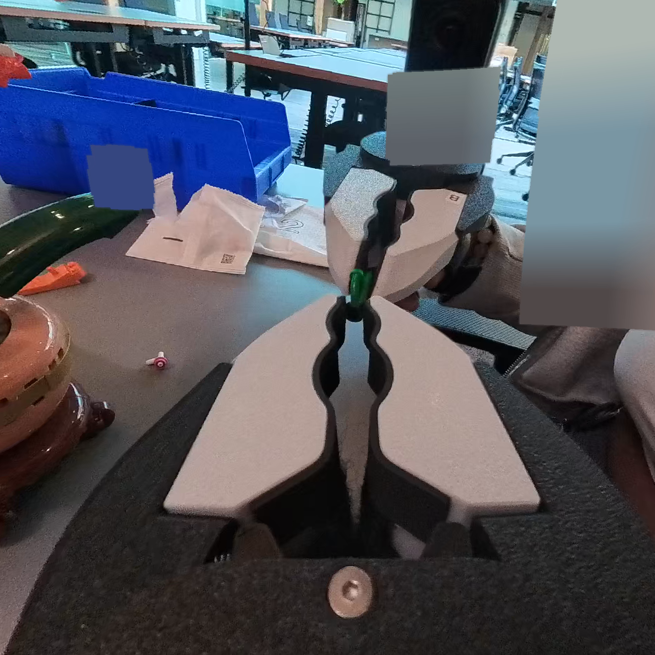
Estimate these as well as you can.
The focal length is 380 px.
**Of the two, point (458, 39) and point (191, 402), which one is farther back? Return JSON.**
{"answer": "point (458, 39)"}

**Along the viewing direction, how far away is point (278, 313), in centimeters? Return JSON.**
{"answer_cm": 31.9}

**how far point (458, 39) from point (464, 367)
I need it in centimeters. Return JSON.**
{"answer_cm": 18.4}

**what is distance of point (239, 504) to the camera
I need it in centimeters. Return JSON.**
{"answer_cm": 6.6}

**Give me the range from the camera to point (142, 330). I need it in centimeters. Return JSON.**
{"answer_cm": 28.3}

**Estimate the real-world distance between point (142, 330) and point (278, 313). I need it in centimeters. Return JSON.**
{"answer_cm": 9.9}

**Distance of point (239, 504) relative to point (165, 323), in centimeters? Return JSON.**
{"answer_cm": 25.1}

